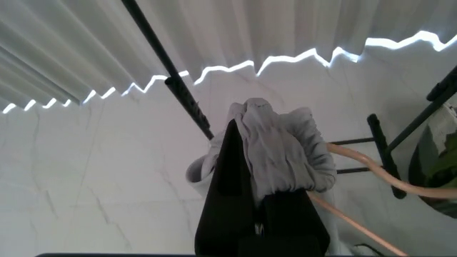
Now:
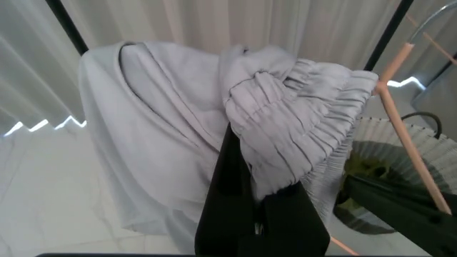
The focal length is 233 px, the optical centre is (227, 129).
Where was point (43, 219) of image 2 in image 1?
[119, 178]
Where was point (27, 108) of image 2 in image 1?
[97, 77]
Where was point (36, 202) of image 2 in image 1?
[112, 162]
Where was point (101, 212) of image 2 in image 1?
[167, 175]
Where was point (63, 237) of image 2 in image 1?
[136, 194]
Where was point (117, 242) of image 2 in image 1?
[182, 203]
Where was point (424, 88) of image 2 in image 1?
out of view
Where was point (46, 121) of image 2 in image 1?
[113, 89]
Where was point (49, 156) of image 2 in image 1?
[119, 122]
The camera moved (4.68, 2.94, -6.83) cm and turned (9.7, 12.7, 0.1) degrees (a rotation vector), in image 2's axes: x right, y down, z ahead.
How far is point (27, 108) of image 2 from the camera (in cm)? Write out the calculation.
Same point in image 1: (97, 77)
Lens distortion: small
With the camera's turn undone = (97, 77) rotated by (-9.7, -12.7, -0.1) degrees = (23, 112)
Parallax in x = 23 - 27 = -4 px, too small to triangulate
Depth by eye ~ 136.8 cm
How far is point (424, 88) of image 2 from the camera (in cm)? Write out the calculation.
Same point in image 1: out of view, so can't triangulate
Depth by eye ~ 148.9 cm
